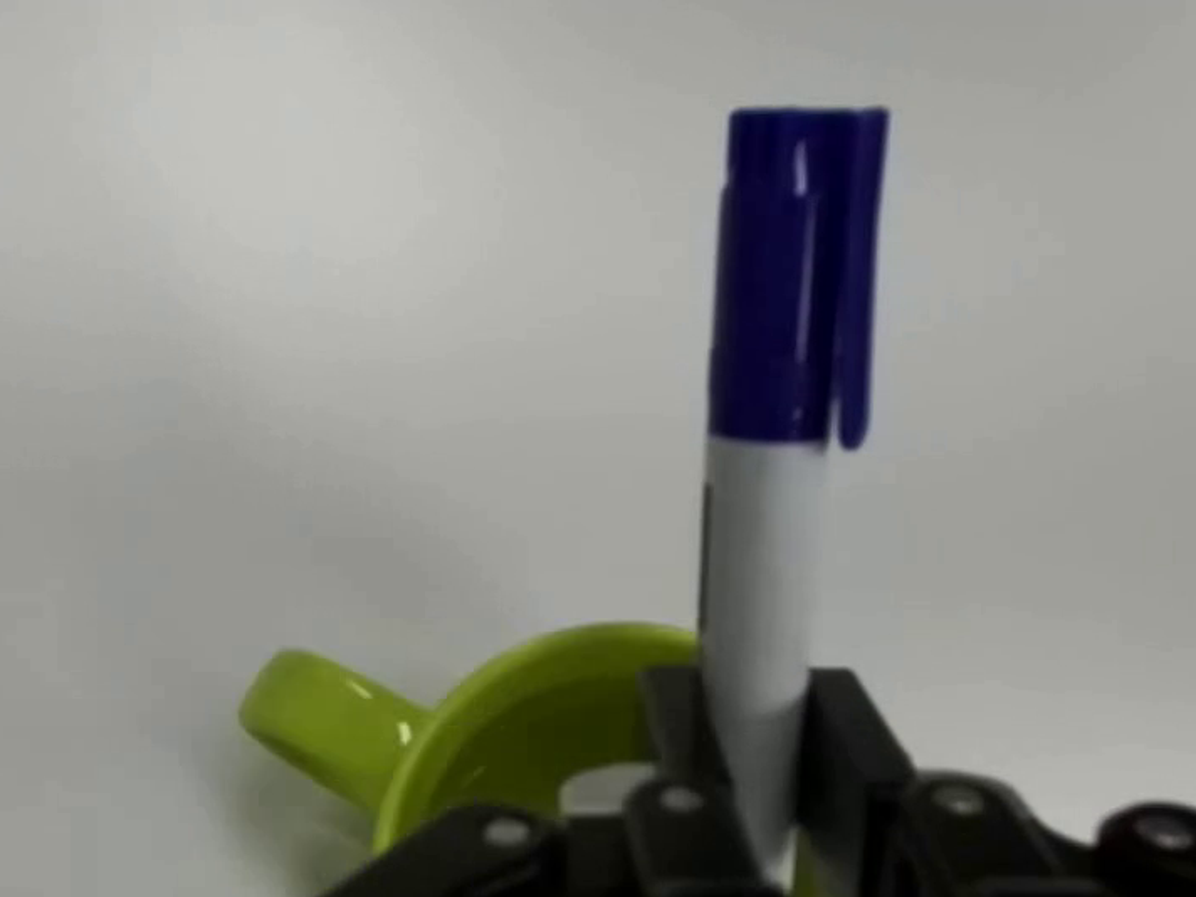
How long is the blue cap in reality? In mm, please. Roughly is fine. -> 36 millimetres
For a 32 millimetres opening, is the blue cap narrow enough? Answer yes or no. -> yes
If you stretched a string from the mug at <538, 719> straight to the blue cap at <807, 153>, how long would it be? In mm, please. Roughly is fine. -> 117 millimetres
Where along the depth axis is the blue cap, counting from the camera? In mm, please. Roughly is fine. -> 136 millimetres
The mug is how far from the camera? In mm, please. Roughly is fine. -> 225 millimetres
